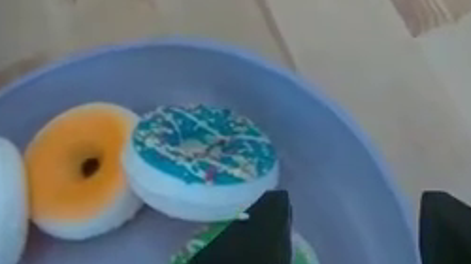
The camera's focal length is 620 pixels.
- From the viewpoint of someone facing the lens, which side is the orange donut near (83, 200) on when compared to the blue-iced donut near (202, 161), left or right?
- Right.
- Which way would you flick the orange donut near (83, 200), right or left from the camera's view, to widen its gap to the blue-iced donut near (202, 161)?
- Left.
